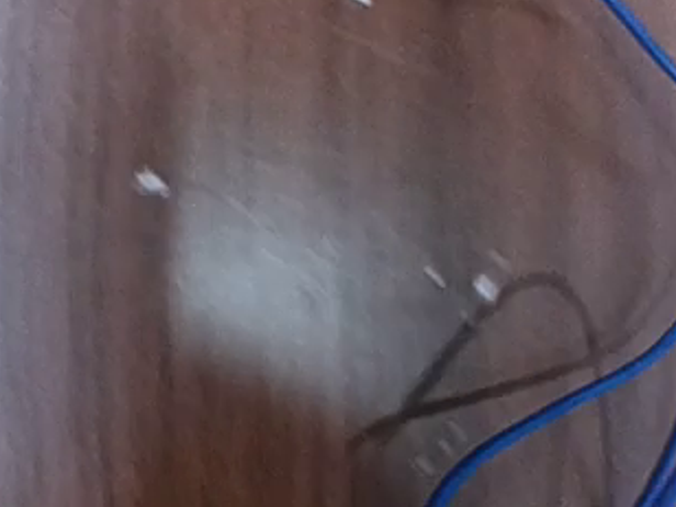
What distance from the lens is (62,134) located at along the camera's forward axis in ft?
0.30

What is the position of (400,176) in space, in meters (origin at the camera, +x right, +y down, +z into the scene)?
(0.009, -0.011, 0.103)

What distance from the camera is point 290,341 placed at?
0.10 m

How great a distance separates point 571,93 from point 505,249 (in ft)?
0.09

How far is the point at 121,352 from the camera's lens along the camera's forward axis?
0.308 ft

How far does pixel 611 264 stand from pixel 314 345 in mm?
49

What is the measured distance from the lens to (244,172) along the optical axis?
97 mm

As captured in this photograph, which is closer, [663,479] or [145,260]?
[145,260]

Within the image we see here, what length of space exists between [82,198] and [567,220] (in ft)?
0.23

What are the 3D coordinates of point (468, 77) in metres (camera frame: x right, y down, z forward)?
(0.019, -0.026, 0.105)

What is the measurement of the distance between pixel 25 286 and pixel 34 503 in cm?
2.9

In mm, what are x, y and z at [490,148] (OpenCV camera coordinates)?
(22, -15, 106)

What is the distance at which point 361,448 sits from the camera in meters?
0.10

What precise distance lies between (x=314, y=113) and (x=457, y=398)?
4.5 cm

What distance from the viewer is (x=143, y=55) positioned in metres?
0.09

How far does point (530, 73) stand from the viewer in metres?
0.11

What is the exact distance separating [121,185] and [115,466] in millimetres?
37

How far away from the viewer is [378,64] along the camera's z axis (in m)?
0.10

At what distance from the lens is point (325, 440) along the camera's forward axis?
101 millimetres
